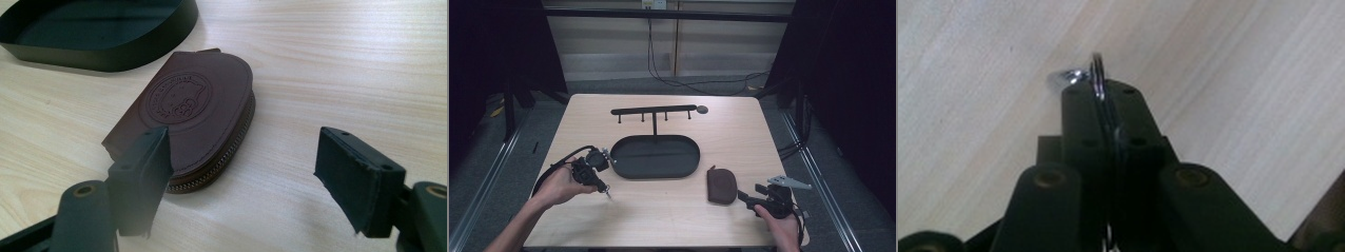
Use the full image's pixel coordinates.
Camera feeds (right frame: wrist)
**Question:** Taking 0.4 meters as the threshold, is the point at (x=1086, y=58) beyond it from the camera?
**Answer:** No.

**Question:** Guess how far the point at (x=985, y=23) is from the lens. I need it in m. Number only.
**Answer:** 0.163

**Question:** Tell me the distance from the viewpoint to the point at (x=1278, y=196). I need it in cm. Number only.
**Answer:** 20.9

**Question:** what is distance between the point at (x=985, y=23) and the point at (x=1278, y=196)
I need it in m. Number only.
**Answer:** 0.160

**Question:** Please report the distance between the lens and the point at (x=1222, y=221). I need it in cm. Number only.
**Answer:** 6.6

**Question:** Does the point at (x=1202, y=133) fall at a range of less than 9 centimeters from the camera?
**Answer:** No.

